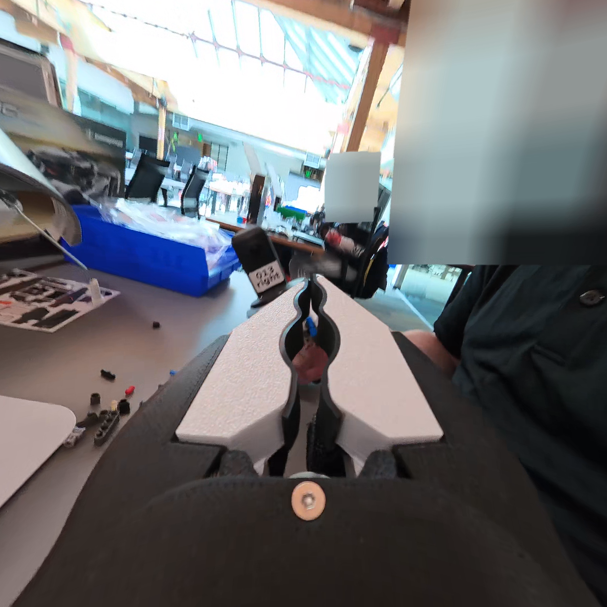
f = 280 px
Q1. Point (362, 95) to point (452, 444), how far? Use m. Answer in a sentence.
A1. The real-world distance between point (362, 95) and point (452, 444) is approximately 4.478 metres.

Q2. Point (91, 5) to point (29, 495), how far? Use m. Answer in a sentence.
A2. The real-world distance between point (91, 5) and point (29, 495) is approximately 7.129 metres.

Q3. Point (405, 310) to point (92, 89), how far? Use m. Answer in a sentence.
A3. The real-world distance between point (405, 310) and point (92, 89) is approximately 6.587 metres.

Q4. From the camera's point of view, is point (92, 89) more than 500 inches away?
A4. no

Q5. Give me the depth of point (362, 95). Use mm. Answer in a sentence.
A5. From the viewpoint of this photo, point (362, 95) is 3577 millimetres away.

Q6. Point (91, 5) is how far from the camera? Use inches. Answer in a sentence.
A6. Seen from the camera, point (91, 5) lies at a depth of 177.1 inches.

